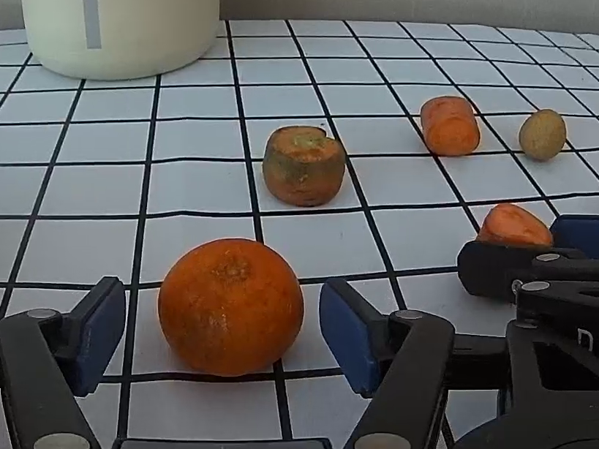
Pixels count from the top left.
Q1. Let's figure out how wide the large orange near 229,300 is. Give it in cm. Tell me briefly.
A1. The large orange near 229,300 measures 4.2 centimetres across.

Q2. Can you tell me whether the small yellow-green fruit or the large orange near 229,300 is closer to the camera? Answer in a sentence.
A2. Between the small yellow-green fruit and the large orange near 229,300, the one closer to the camera is the large orange.

Q3. what's the real distance the small yellow-green fruit near 542,136 to the large orange near 229,300
Give it in cm. Answer in a sentence.
A3. A string stretched from the small yellow-green fruit near 542,136 to the large orange near 229,300 would measure 19.9 centimetres.

